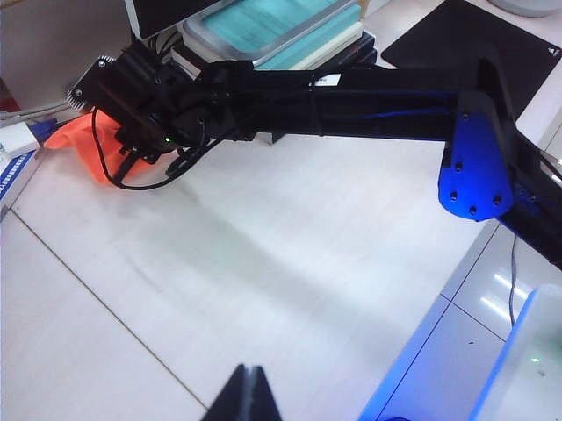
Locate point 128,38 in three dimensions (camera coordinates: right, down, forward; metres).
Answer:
(-0.250, -0.272, 0.627)

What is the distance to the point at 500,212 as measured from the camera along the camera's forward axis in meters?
0.324

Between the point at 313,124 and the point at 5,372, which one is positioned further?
the point at 5,372

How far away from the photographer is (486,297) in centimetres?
135.4

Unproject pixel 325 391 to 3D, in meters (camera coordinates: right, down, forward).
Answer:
(0.041, 0.200, 0.443)

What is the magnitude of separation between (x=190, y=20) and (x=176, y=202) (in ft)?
0.899

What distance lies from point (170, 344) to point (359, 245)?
10.60 inches

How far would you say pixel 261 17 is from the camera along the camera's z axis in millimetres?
626

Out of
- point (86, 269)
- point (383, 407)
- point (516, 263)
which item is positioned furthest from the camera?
point (516, 263)

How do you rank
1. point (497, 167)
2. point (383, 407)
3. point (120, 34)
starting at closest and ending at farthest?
point (497, 167)
point (120, 34)
point (383, 407)

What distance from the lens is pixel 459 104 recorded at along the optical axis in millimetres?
291

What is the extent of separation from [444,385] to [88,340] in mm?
1087

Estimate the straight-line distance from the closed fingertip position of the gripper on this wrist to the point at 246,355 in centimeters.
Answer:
38.3

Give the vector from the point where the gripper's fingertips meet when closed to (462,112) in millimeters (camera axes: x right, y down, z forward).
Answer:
(136, -110, 197)

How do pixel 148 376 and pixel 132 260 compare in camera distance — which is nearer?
pixel 148 376

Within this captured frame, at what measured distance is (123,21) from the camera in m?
0.600

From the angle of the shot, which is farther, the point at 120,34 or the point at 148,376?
the point at 120,34

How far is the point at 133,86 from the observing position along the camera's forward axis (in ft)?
1.327

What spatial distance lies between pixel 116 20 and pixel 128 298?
0.408m

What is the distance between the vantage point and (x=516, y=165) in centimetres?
31.3

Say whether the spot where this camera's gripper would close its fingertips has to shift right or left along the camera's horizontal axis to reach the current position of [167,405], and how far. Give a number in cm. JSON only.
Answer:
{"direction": "left", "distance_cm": 11.8}

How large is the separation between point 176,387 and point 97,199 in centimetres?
27.1

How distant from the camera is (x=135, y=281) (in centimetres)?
48.7

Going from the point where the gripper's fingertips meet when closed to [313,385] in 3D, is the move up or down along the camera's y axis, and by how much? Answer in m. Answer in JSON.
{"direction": "down", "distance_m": 0.156}

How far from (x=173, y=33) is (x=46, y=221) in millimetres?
355

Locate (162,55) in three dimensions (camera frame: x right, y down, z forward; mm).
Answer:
(-210, -260, 666)

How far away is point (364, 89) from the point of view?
1.064 ft
